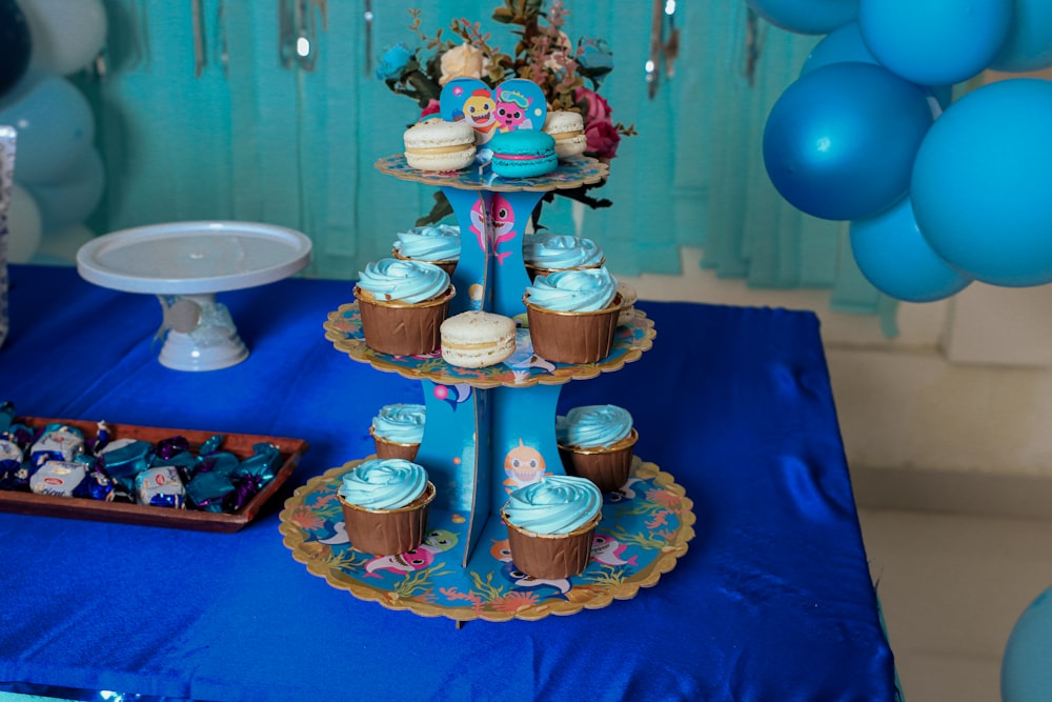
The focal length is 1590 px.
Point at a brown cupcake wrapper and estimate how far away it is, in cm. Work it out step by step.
Position in the image: (551, 549)
Opposite edges: (511, 550), (590, 548)
Size in the image = sqrt((590 - 511)^2 + (550 - 548)^2) = 79 px
True size ≈ 5.7 cm
Depth = focal length * true size / size in the image = 1590 * 5.7 / 79 = 114.7 cm
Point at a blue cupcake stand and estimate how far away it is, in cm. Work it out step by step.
Position in the image: (492, 441)
Opposite edges: (489, 618), (499, 179)
Size in the image = sqrt((499 - 489)^2 + (618 - 179)^2) = 439 px
True size ≈ 32.9 cm
Depth = focal length * true size / size in the image = 1590 * 32.9 / 439 = 119.2 cm
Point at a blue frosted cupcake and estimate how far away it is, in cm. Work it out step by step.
Position in the image: (552, 525)
Opposite edges: (529, 575), (574, 478)
Size in the image = sqrt((574 - 529)^2 + (575 - 478)^2) = 107 px
True size ≈ 7.6 cm
Depth = focal length * true size / size in the image = 1590 * 7.6 / 107 = 112.9 cm
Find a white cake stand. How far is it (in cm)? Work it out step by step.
Position in the image: (195, 278)
Opposite edges: (83, 278), (308, 261)
Size in the image = sqrt((308 - 83)^2 + (278 - 261)^2) = 226 px
True size ≈ 22.2 cm
Depth = focal length * true size / size in the image = 1590 * 22.2 / 226 = 156.2 cm
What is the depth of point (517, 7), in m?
1.30
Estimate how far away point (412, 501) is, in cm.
116.0
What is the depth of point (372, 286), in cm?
116.3
